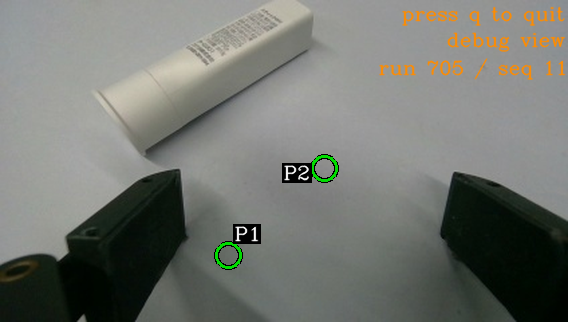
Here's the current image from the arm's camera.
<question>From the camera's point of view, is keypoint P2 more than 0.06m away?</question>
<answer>yep</answer>
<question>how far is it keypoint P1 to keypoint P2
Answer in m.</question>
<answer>0.046</answer>
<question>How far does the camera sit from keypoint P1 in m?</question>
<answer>0.095</answer>
